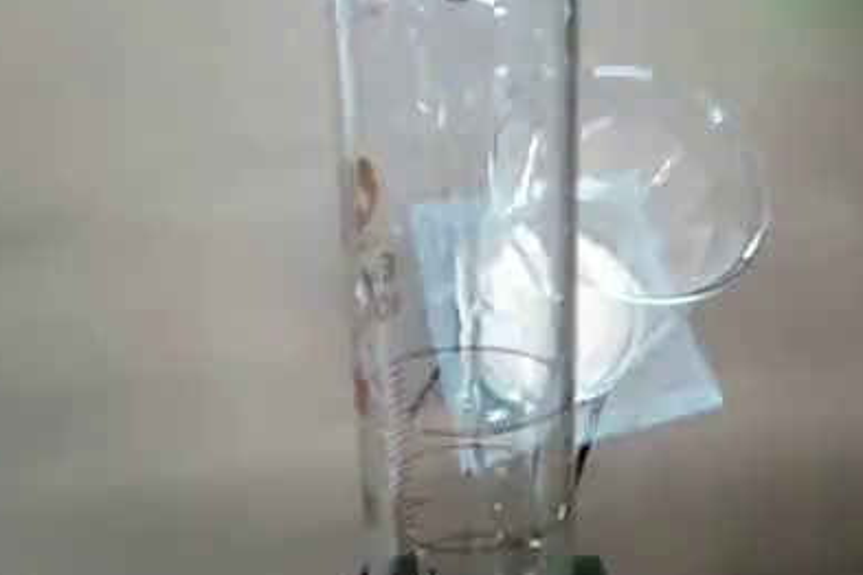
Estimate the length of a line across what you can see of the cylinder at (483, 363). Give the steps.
Actual span ≈ 3.1 cm
Opposite edges: (354, 363), (574, 363)
Span in the image = 574 − 354 = 220 px
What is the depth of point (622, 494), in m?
0.503
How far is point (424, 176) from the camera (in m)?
0.112
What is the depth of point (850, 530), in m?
0.527
